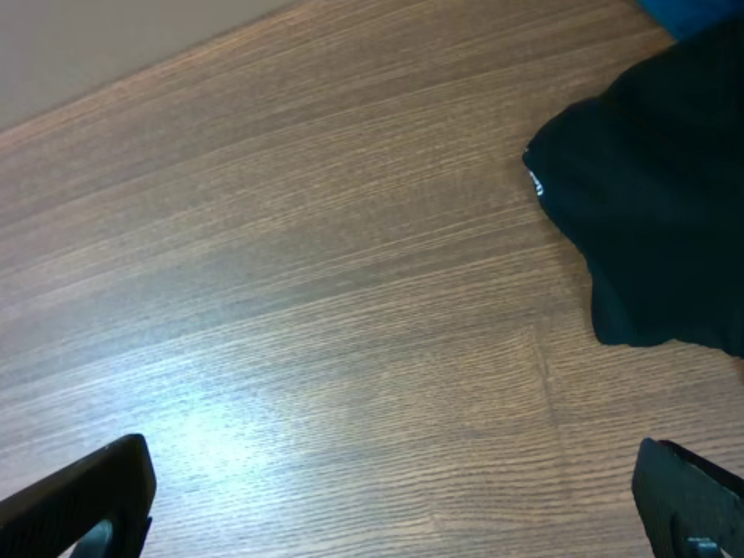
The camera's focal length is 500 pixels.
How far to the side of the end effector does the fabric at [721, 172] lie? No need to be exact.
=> 162 millimeters right
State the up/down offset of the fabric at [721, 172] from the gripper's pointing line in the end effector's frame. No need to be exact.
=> 13 millimeters up
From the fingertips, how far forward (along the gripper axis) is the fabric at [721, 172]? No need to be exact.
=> 186 millimeters
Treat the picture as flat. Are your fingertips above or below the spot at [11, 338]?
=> below
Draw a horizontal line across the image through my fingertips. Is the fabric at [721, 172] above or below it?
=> above
